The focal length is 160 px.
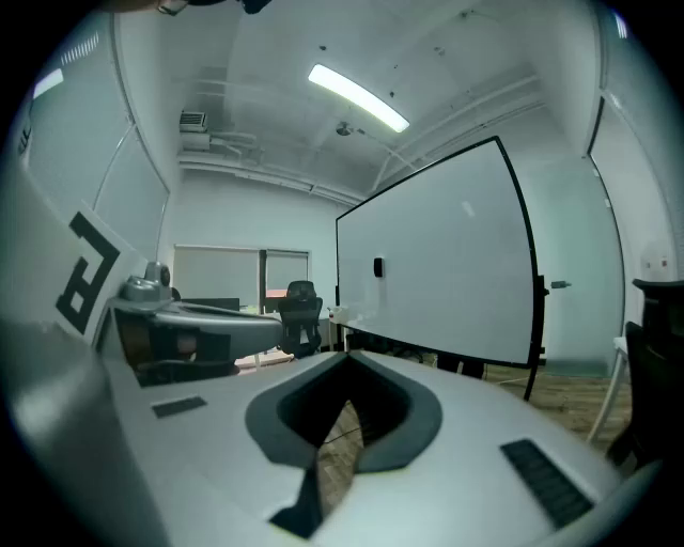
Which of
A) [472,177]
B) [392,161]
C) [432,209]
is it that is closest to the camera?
[472,177]

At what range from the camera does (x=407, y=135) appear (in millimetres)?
2067

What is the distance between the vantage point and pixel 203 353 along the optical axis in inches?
2.74

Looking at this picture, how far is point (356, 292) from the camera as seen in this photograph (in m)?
1.082

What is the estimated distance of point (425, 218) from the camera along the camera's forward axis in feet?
2.225

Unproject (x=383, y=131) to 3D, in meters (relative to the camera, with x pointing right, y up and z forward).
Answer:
(0.602, 2.232, 2.058)

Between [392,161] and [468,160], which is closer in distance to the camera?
[468,160]

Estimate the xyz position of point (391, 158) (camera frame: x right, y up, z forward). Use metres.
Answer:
(0.859, 2.104, 2.573)

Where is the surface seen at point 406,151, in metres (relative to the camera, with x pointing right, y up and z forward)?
(1.058, 2.090, 2.307)

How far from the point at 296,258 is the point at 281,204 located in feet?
3.189

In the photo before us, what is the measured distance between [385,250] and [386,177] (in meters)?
2.696

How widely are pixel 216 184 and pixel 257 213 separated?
866mm

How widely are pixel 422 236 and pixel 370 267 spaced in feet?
1.227

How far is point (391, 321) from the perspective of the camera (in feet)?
2.737

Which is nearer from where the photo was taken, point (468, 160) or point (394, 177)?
point (468, 160)

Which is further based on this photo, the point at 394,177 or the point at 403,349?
the point at 394,177

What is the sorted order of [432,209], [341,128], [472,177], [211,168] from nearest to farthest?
[472,177] < [432,209] < [341,128] < [211,168]

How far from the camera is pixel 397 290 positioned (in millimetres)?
813

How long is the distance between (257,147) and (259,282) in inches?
77.52

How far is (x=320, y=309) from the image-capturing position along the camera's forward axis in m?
1.897

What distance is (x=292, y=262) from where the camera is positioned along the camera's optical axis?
263.8cm

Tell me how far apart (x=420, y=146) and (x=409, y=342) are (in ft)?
9.773

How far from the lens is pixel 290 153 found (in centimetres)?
232.3
